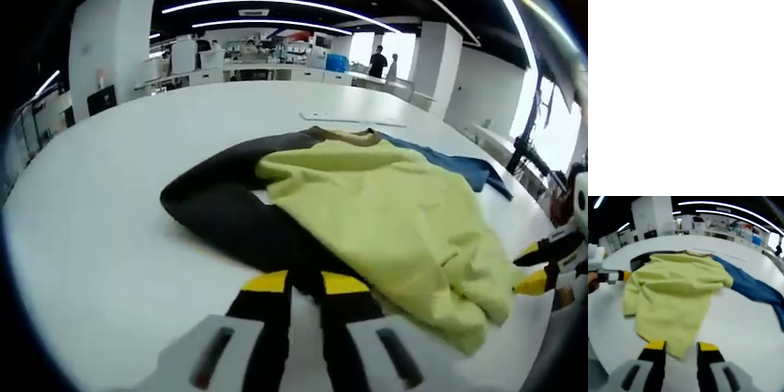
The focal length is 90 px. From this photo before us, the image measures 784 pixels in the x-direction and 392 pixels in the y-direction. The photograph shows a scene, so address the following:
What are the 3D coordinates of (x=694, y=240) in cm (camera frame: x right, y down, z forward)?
(8.0, -45.1, 61.4)

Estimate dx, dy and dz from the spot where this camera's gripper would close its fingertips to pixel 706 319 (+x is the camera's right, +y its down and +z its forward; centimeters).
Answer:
(3.3, -2.3, 1.9)

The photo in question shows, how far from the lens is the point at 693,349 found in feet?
0.351

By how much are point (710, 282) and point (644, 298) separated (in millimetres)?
151

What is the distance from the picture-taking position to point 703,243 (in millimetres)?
513

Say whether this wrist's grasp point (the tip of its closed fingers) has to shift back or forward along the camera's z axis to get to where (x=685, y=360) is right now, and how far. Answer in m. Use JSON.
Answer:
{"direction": "back", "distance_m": 0.027}

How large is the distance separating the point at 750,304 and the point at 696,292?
0.134m

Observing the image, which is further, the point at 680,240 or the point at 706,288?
the point at 680,240

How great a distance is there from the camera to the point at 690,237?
0.756 metres

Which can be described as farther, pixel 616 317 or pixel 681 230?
pixel 681 230

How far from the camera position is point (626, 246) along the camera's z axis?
1.130m

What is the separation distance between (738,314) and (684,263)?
9.00 inches

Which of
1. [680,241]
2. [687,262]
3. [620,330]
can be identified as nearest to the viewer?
[620,330]

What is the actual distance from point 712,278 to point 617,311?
24.1cm

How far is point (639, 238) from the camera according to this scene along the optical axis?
228.1 cm

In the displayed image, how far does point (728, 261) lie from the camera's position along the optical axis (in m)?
0.314

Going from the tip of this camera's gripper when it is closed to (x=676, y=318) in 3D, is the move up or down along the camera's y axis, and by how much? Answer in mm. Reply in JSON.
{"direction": "up", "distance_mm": 27}

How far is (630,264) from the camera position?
305 mm

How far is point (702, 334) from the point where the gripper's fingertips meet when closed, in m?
0.026

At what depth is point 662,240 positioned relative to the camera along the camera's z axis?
690mm

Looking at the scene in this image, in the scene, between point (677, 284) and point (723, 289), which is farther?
point (723, 289)

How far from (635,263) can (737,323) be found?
0.393 m

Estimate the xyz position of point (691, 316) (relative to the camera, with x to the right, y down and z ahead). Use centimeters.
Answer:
(1.0, 3.9, 14.5)

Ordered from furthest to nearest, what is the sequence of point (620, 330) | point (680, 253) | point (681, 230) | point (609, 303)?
point (681, 230)
point (680, 253)
point (609, 303)
point (620, 330)

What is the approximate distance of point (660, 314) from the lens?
5.56 inches

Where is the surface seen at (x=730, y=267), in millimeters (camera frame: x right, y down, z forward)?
(161, -99, 269)

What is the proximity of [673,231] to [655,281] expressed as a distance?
2.649 m
